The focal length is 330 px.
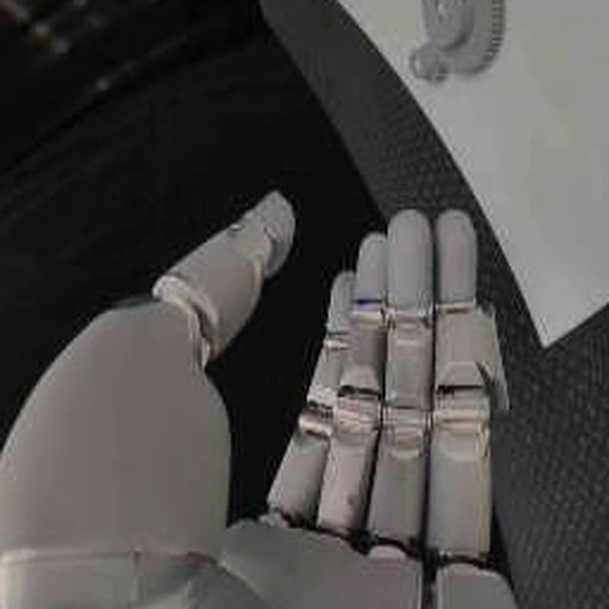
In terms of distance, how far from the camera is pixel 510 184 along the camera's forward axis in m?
0.154

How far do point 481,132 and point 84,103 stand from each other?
1.252 meters

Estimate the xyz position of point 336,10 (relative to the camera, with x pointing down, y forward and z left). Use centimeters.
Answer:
(-21.6, 26.1, -3.7)

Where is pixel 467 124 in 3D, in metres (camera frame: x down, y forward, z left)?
(-0.083, 0.170, -0.096)

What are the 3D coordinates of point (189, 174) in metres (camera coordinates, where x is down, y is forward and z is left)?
(-0.249, 0.718, 0.264)

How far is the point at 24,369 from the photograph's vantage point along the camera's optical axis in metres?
0.514

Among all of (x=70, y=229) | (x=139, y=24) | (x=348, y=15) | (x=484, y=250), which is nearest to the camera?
(x=484, y=250)

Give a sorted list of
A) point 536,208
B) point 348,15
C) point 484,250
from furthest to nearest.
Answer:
point 348,15 → point 484,250 → point 536,208

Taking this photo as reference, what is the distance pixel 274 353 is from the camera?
1.818 ft

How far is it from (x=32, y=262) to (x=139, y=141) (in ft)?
1.291

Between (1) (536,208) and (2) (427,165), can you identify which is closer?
(1) (536,208)

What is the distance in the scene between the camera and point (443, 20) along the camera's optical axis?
137 millimetres

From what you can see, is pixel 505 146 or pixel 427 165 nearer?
pixel 505 146

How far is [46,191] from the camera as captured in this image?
29.90 inches

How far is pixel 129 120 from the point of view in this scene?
0.858 metres

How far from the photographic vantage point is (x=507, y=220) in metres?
0.163

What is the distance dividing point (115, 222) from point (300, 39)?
1.782 ft

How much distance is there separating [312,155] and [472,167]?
59.8cm

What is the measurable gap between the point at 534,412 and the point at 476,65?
161mm

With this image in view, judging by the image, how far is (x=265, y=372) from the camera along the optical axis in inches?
21.34

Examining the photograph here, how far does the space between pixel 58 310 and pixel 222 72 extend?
2.425 ft

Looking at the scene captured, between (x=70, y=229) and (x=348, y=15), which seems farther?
(x=70, y=229)

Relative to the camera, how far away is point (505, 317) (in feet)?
0.618
